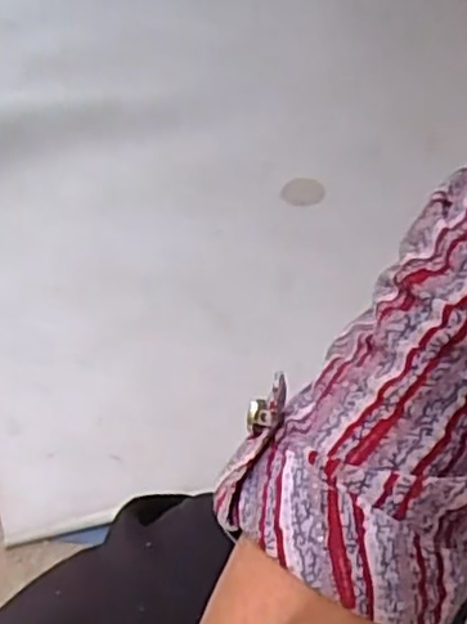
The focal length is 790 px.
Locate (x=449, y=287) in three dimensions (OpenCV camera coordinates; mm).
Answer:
(65, -6, 254)

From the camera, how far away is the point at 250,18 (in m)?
1.380

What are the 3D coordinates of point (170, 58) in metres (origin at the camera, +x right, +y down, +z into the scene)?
(-0.105, -0.401, 1.326)

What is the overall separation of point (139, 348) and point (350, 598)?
0.644 metres

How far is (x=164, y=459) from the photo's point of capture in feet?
2.503

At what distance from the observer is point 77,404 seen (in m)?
0.802

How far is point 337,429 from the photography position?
0.250 metres

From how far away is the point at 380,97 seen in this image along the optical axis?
4.430ft

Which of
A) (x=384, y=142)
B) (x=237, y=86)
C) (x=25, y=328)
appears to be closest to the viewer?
(x=25, y=328)

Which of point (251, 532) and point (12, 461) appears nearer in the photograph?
point (251, 532)

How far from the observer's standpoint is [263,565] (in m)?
0.236

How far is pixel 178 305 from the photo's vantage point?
0.904 meters

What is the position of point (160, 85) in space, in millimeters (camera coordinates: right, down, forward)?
(-121, -357, 1316)

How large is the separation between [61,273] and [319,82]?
64.5 cm

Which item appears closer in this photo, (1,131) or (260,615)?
(260,615)

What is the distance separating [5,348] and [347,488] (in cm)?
67.7

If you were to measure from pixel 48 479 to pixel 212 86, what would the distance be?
2.643 feet

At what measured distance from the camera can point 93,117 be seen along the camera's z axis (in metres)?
1.152

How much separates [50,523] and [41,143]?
0.581 meters

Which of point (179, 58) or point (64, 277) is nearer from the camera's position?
point (64, 277)

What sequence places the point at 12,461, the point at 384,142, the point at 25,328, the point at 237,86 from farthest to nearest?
1. the point at 237,86
2. the point at 384,142
3. the point at 25,328
4. the point at 12,461

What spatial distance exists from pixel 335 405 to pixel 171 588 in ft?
0.301

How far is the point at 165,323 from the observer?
2.903 feet
